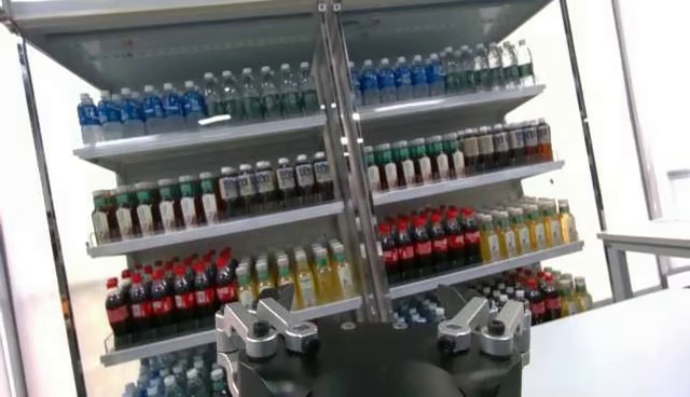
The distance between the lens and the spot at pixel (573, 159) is 2.2m.
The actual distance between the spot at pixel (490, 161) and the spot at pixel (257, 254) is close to 1.1m.
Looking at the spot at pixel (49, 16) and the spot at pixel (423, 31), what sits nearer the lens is the spot at pixel (49, 16).
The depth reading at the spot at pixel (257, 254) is 1.5m.
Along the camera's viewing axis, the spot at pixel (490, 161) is 1.5m out.
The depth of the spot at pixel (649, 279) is 2.3m.
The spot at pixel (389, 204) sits 1.7m from the camera.
